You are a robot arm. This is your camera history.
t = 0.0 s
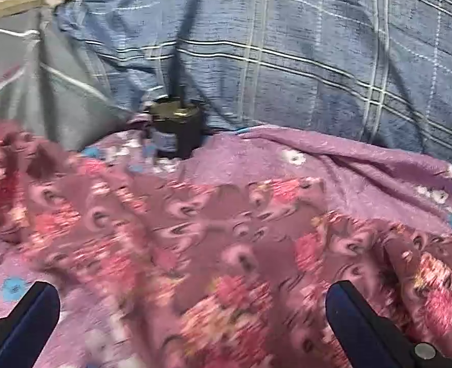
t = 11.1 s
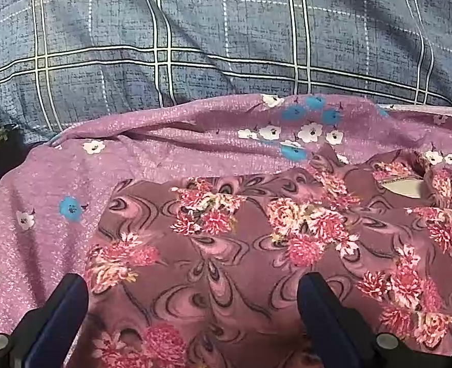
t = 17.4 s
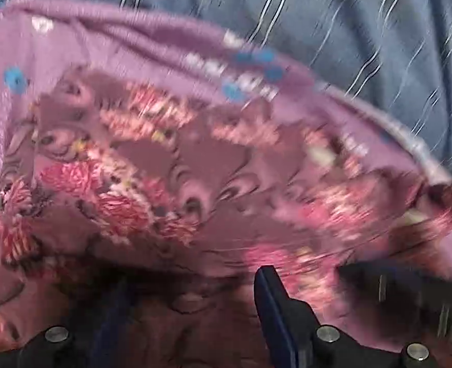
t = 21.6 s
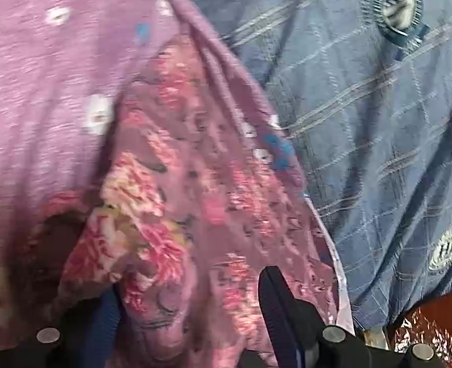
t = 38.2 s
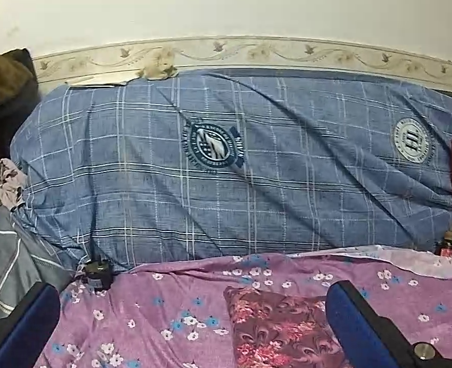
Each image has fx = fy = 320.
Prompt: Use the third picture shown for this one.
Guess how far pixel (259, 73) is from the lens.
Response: Approx. 28.6 cm.

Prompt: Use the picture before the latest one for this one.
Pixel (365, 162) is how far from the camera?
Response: Approx. 46.6 cm.

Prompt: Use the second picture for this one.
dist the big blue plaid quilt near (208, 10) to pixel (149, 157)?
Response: Approx. 16.1 cm.

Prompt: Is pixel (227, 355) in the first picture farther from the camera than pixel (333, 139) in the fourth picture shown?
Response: No.

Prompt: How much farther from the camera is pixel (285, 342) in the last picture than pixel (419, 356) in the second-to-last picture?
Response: 36.2 cm.

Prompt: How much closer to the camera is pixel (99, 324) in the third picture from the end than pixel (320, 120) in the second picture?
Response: 22.3 cm.

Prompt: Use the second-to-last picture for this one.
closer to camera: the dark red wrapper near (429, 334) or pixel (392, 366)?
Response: Pixel (392, 366).

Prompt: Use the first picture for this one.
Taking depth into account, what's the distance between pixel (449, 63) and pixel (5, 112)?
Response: Approx. 48.0 cm.

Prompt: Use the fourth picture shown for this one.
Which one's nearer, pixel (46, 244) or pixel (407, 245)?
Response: Pixel (46, 244).

